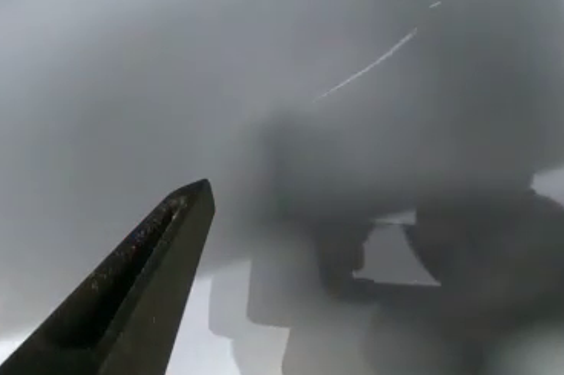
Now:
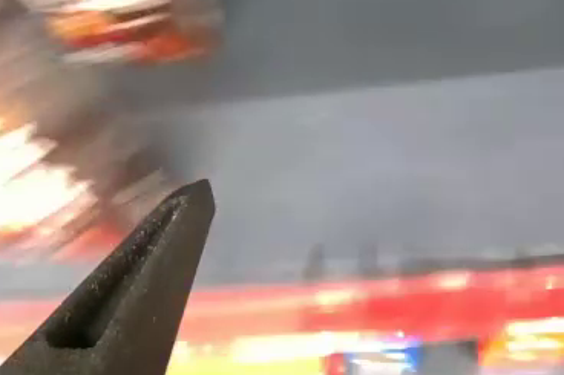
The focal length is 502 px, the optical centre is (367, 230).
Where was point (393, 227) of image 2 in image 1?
out of view
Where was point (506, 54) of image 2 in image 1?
[378, 167]
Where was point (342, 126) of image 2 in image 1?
out of view
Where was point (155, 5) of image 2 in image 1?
out of view
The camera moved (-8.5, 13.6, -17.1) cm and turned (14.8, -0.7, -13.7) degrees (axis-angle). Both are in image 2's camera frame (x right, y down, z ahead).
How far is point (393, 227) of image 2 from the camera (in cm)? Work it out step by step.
In image 1: out of view, so can't triangulate
Estimated depth ≈ 27.4 cm
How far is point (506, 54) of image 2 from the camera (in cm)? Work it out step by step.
In image 1: (378, 167)
Lens distortion: small
Without the rotation = (378, 167) rotated by (-14.8, 0.7, 13.7) degrees = (383, 301)
Shift in y = 301 - 54 = 247 px
Pixels from centre = 301 - 230 = 71 px
Depth = (focal length · move down - pixels from centre · move ahead) / shift = (502 · 13.6 - 71 · (-17.1)) / 247 = (6827.2 - (-1214.1)) / 247 = 8041.3 / 247 = 32.6 cm
